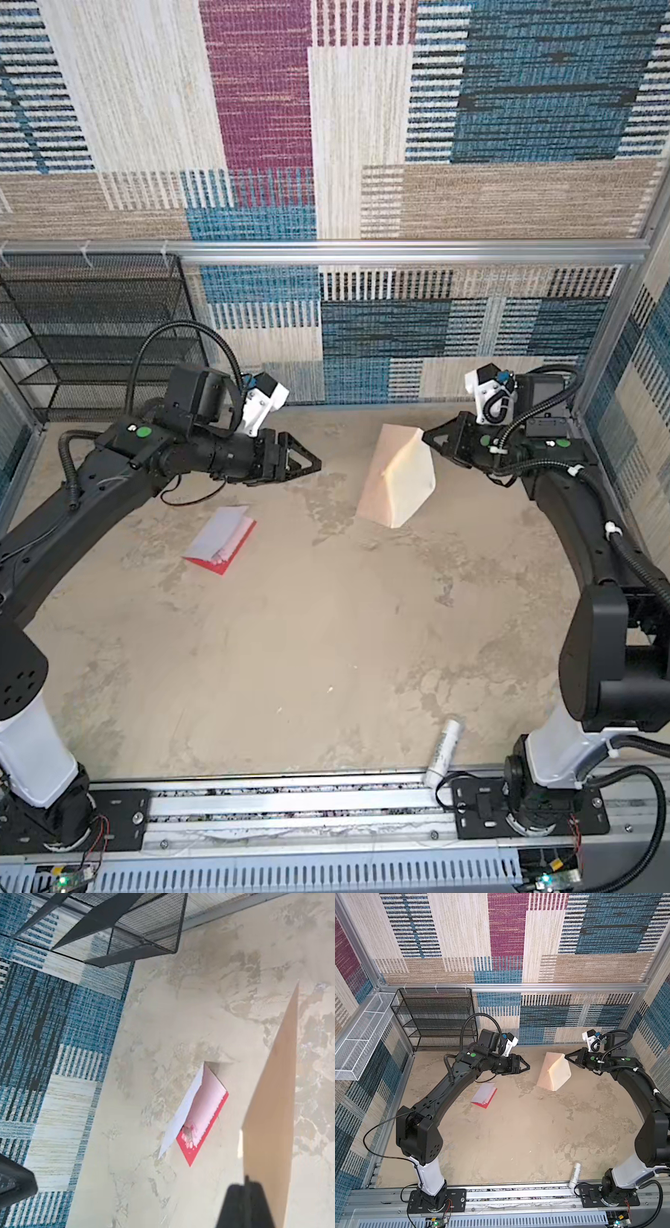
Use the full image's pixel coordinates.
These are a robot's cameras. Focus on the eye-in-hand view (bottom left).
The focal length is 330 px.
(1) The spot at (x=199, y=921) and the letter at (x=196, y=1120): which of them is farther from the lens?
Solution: The spot at (x=199, y=921), I'd say.
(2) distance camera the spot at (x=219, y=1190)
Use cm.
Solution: Close to 44.6cm.
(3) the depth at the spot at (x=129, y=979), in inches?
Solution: The camera is 36.9in from the spot at (x=129, y=979).
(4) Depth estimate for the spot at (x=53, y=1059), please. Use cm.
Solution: Looks like 87.3cm.
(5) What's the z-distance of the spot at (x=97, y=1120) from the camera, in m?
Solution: The camera is 0.843m from the spot at (x=97, y=1120).
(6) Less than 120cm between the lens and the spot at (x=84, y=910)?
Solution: Yes
